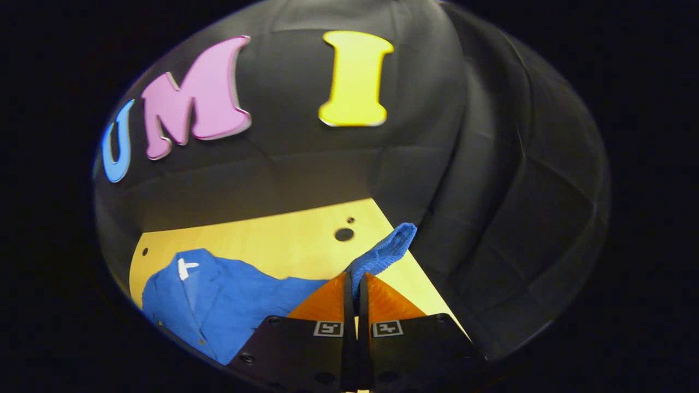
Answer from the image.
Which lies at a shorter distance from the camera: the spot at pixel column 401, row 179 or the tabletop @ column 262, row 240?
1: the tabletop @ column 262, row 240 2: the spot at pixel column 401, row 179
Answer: 1: the tabletop @ column 262, row 240
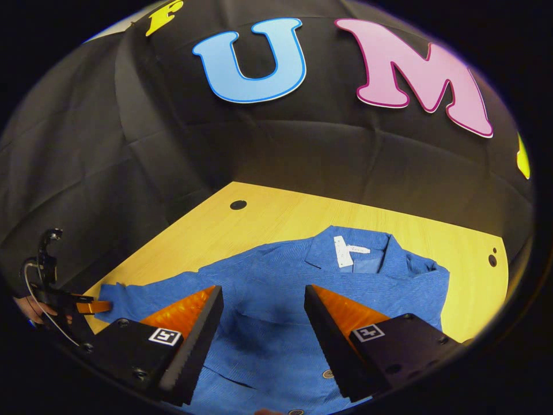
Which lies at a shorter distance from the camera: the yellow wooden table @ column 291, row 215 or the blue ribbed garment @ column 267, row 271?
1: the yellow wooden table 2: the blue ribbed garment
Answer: 2: the blue ribbed garment
